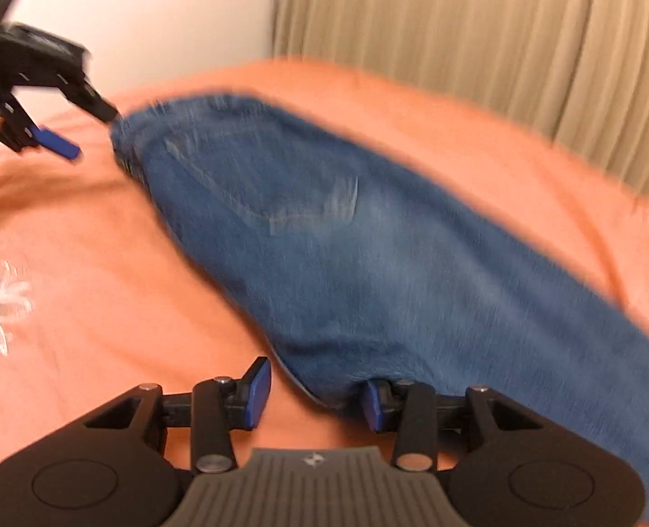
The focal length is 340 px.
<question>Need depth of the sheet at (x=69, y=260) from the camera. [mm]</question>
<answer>176mm.</answer>
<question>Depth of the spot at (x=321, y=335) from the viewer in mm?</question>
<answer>128mm.</answer>
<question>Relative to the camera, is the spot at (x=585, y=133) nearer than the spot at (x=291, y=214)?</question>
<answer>No.</answer>
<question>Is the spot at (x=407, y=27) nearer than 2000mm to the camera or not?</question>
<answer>Yes.</answer>
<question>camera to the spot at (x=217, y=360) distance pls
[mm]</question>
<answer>148mm.</answer>
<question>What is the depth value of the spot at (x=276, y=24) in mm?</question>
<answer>1399mm.</answer>
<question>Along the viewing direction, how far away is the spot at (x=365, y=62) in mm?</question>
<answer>1344mm.</answer>
